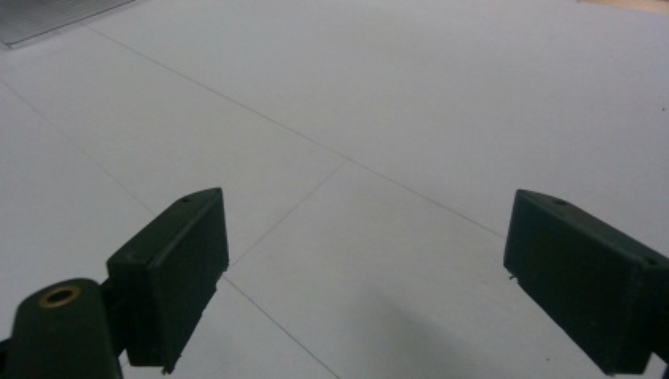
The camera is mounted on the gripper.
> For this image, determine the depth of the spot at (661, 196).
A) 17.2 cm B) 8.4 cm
A
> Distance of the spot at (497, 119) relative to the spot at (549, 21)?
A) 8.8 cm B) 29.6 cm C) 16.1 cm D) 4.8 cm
C
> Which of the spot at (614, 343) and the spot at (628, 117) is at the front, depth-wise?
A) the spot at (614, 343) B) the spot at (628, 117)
A
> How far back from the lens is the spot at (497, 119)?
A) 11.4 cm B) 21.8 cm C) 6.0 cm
B
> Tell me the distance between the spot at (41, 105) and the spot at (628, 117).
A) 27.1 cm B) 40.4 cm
B
